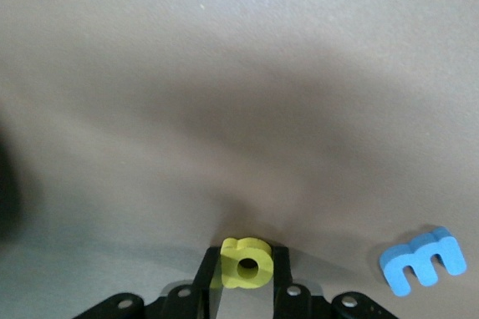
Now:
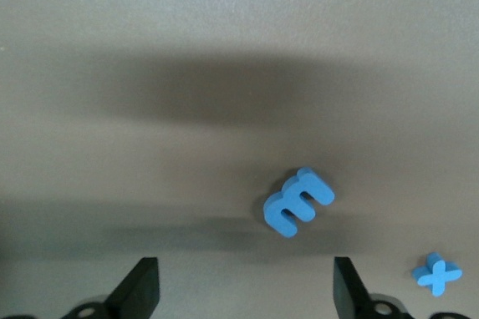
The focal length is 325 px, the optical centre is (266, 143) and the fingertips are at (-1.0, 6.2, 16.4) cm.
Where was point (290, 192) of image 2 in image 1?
[423, 251]
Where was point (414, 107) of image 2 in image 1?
out of view
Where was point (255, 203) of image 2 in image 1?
[374, 247]
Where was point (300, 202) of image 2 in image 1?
[428, 263]
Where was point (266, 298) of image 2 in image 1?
out of view
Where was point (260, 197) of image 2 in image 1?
[383, 243]
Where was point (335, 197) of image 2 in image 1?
[466, 270]
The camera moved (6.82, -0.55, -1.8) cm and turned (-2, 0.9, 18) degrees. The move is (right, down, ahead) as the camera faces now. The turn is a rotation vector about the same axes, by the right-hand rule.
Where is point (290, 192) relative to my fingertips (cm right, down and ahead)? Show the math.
In image 1: (423, 251)
Lens distortion: small
With the camera's turn undone = (423, 251) rotated by (2, -0.9, -18) degrees = (439, 186)
Parallax in x = 439 - 290 = 149 px
Pixels from centre = 439 - 266 = 173 px
Depth = (focal length × move right - pixels from centre × move ahead) / parallax = (325 × 6.82 - 173 × (-1.8)) / 149 = (2216.5 - (-311.4)) / 149 = 2527.9 / 149 = 17.0 cm
Right of the camera = (x - centre x) × depth / focal length = (290 - 266) × 17.0 / 325 = 1.3 cm
Down from the camera = (y - centre y) × depth / focal length = (192 - 143) × 17.0 / 325 = 2.6 cm
From the fingertips = (right, down, depth) - fingertips = (1.3, 2.6, 17.0) - (-1.0, 6.2, 16.4) = (2.3, -3.6, 0.6) cm
Would closing now pinch that exact spot? no
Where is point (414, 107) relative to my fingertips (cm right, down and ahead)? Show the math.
In image 1: out of view, so can't triangulate
Depth by eye ≈ 16.6 cm
Right of the camera = (x - centre x) × depth / focal length = (414 - 266) × 16.6 / 325 = 7.6 cm
Down from the camera = (y - centre y) × depth / focal length = (107 - 143) × 16.6 / 325 = -1.8 cm
From the fingertips = (right, down, depth) - fingertips = (7.6, -1.8, 16.6) - (-1.0, 6.2, 16.4) = (8.6, -8.0, 0.2) cm
Would closing now pinch that exact spot? no
